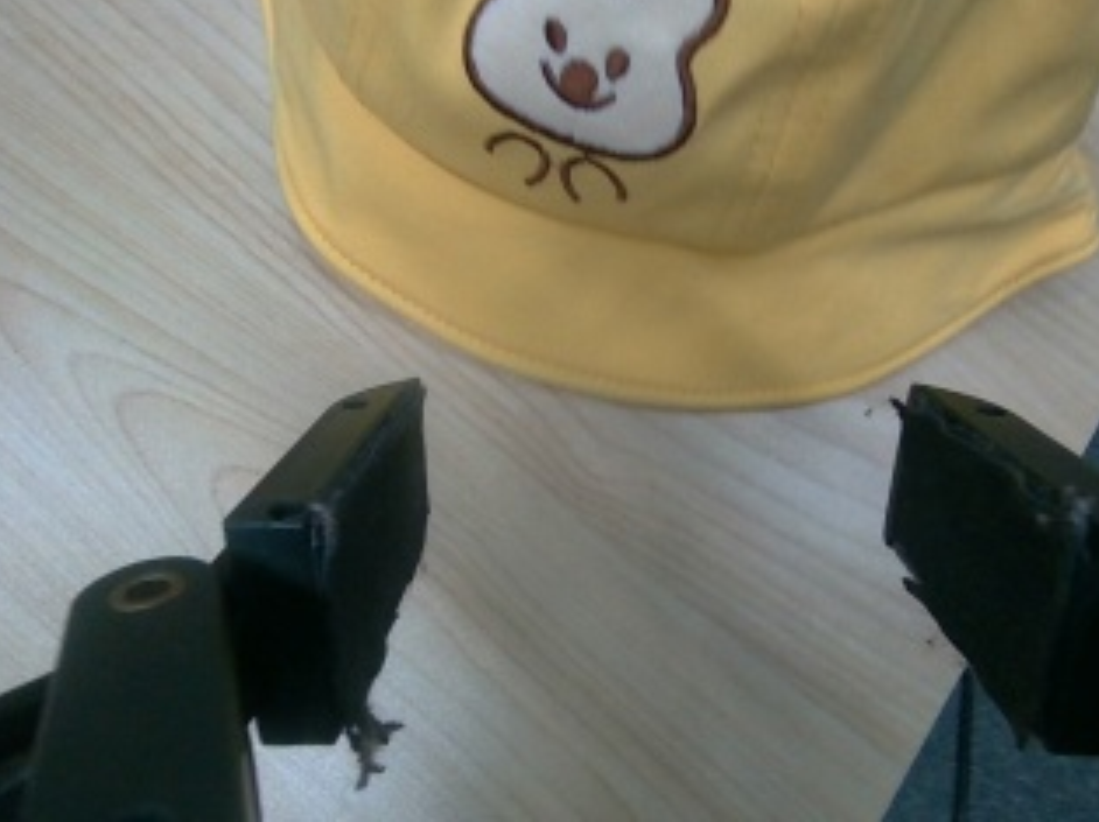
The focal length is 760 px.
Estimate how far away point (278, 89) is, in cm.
19.5
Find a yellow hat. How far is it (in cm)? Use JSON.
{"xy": [694, 190], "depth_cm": 14.6}
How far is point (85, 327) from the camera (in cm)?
18.2
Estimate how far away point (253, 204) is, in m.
0.194
